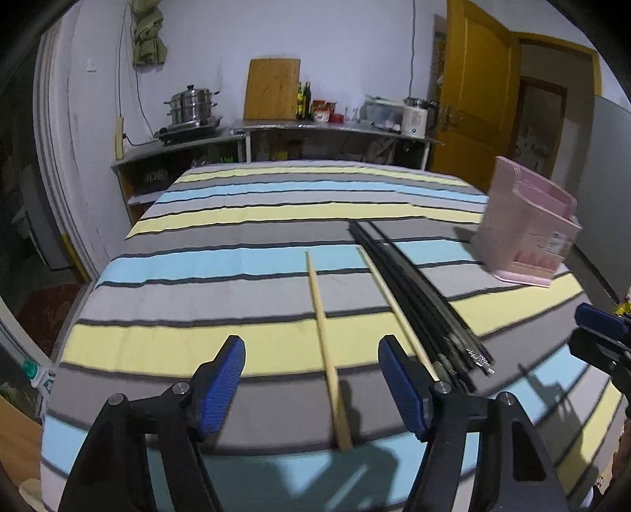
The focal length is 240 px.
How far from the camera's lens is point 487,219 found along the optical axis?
0.871 ft

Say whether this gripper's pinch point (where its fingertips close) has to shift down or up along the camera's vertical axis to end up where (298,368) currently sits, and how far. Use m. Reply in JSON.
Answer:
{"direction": "down", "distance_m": 0.030}

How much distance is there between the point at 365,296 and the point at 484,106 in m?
1.845

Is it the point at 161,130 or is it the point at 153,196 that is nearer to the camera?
the point at 161,130

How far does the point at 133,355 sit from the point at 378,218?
328 mm

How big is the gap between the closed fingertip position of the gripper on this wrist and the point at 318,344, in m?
0.047

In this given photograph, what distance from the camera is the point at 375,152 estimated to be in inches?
56.14

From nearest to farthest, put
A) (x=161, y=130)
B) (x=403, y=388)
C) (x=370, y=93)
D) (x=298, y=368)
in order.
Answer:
(x=403, y=388), (x=298, y=368), (x=161, y=130), (x=370, y=93)

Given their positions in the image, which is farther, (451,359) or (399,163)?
(399,163)

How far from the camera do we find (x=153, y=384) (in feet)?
0.440

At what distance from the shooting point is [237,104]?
1196 millimetres

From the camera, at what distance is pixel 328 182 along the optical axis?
423 millimetres

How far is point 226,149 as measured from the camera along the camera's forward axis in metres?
1.038

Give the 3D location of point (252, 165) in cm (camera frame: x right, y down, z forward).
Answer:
(-13.9, -25.3, 50.5)

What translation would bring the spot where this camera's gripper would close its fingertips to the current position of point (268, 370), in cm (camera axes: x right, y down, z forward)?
(-3.0, 3.1, 2.6)

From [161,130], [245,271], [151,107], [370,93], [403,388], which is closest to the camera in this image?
[403,388]

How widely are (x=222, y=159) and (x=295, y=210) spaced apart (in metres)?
0.986

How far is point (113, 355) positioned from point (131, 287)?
8.3 cm

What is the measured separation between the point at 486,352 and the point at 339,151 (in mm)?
1545

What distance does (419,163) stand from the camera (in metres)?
1.268

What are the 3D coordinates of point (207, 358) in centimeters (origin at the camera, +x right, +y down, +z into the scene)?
(-7.7, 6.1, 15.9)

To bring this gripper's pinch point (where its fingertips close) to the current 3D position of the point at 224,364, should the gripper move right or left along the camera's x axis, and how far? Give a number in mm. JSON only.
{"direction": "left", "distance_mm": 35}

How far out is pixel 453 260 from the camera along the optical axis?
0.859 feet

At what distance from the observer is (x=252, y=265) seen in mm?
237

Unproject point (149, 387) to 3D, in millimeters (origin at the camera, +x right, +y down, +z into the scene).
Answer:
(-118, 81, 132)

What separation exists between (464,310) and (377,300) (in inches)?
3.61

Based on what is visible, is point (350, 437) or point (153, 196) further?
point (153, 196)
